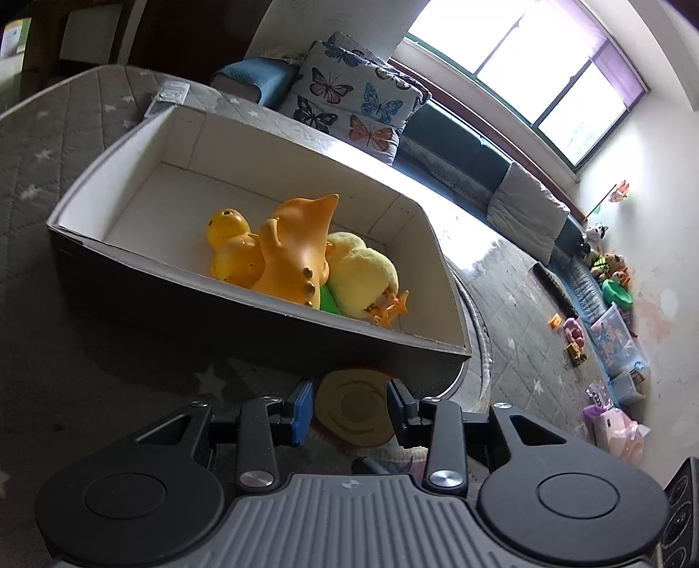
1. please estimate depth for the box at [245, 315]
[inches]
Approximately 6.0 in
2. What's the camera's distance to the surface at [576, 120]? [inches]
Approximately 80.1 in
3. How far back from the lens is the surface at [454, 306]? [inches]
Approximately 9.7 in
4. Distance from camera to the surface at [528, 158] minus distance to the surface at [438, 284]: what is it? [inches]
Approximately 68.9 in
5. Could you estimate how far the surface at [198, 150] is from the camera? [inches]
Approximately 10.0 in
